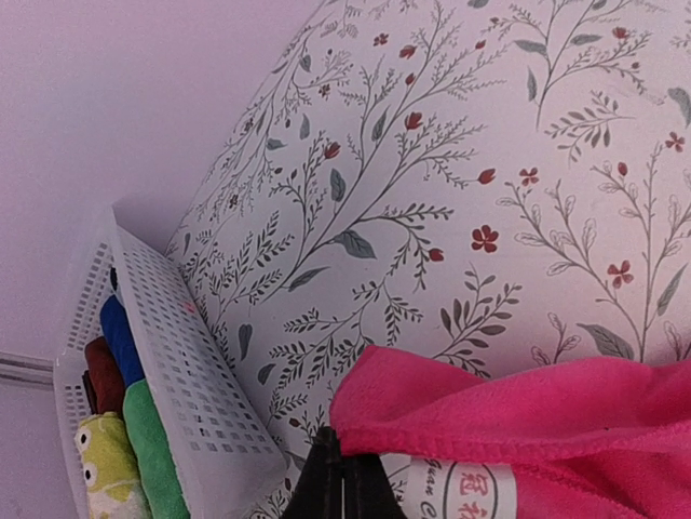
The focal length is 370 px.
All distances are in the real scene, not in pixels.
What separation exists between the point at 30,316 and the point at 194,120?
0.33m

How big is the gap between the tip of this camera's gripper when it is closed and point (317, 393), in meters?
0.16

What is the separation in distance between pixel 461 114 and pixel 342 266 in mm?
133

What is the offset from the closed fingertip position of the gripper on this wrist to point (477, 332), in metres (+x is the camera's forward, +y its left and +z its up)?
(0.094, -0.073, 0.009)

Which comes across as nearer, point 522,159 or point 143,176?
point 522,159

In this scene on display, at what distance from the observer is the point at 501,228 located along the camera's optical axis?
19.4 centimetres

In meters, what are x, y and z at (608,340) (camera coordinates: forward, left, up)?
(0.144, -0.130, -0.042)

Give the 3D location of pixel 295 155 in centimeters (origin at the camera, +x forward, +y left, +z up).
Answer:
(32.0, 4.2, 8.8)

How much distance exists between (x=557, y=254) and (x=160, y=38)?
0.39 meters

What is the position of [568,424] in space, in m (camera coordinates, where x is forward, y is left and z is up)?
(0.115, -0.089, -0.067)

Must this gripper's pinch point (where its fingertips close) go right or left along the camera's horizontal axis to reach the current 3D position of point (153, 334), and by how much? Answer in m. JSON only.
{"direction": "left", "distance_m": 0.133}

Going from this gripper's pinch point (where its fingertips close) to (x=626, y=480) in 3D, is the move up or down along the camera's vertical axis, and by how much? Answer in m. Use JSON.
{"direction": "down", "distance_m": 0.045}

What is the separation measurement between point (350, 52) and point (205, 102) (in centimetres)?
17.0

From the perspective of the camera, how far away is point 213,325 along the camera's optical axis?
1.092 feet

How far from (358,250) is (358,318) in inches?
1.83

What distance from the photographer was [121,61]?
28.7cm

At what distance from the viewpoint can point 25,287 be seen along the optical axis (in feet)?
1.08

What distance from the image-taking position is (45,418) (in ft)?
1.12

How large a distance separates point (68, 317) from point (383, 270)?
393mm

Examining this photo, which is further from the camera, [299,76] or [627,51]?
[299,76]

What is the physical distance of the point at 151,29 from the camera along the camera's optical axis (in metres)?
0.29

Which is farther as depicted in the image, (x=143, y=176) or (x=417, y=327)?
(x=143, y=176)

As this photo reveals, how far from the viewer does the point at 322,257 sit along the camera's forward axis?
270 millimetres

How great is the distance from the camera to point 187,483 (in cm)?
14.4

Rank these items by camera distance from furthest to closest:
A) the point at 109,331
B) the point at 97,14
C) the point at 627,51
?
1. the point at 109,331
2. the point at 97,14
3. the point at 627,51

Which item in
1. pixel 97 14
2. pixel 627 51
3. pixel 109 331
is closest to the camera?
pixel 627 51

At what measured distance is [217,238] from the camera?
1.194 ft
